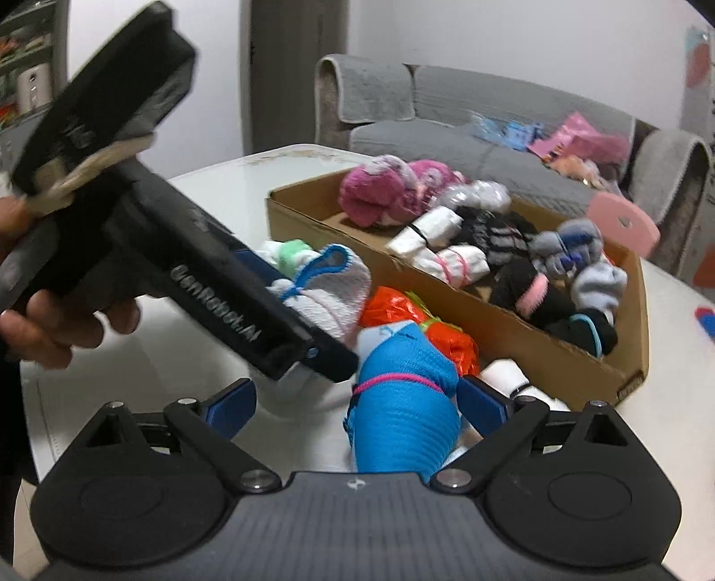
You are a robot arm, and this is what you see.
1. Assess if the surface at x=246, y=288 is at a larger distance from the camera than the cardboard tray at x=581, y=371.
[A] Yes
[B] No
B
2. Depth estimate for the surface at x=503, y=175, please.
[A] 339.9 centimeters
[B] 99.5 centimeters
[C] 628.3 centimeters
[D] 183.9 centimeters
B
3. Depth of the surface at x=159, y=367 from the viewer?
[A] 8.9 centimeters
[B] 18.9 centimeters
[C] 40.1 centimeters
[D] 84.8 centimeters
B
